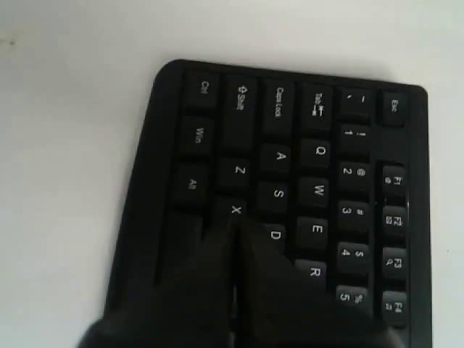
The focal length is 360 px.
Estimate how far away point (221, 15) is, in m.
0.201
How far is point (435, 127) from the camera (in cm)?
19.7
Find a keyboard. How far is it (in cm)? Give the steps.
Position in the image: (320, 156)
Edges: (130, 183), (428, 218)
Size in the image = sqrt((428 - 130)**2 + (218 - 183)**2) = 300 px
Real size ~ 14.0 cm
Distance from the camera = focal length * real size / size in the image = 360 * 14.0 / 300 = 16.8 cm
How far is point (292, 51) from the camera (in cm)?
20.0
